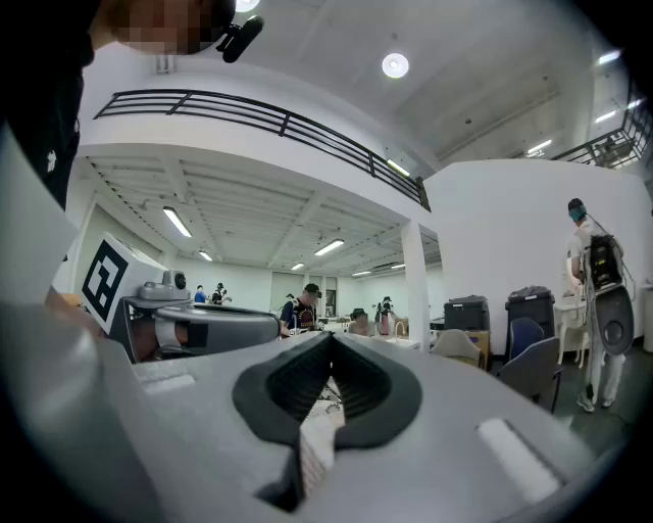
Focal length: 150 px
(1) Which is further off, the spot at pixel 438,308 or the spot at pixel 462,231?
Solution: spot at pixel 438,308
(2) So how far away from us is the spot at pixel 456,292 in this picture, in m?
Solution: 2.16
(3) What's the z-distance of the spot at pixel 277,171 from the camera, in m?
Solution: 1.37
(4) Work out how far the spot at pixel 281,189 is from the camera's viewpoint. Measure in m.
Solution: 1.95
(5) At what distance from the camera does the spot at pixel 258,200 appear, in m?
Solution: 2.16
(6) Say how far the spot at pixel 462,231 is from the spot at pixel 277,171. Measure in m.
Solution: 3.01
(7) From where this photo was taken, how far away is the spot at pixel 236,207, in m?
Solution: 2.28
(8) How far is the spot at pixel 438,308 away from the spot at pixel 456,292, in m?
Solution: 2.96
